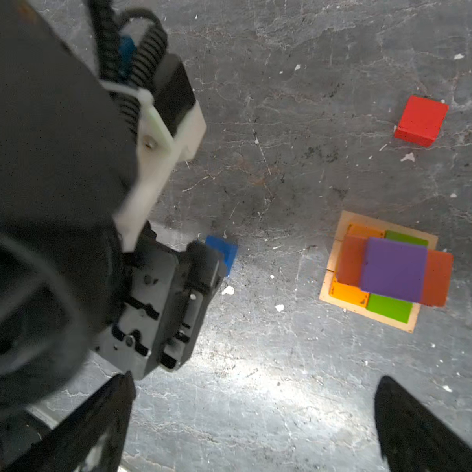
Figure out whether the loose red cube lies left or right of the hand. Right
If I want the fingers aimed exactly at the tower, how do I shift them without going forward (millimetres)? Right 75 millimetres, then up 5 millimetres
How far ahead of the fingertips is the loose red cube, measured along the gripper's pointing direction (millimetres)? 170 millimetres
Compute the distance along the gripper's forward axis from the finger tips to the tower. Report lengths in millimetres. 60 millimetres
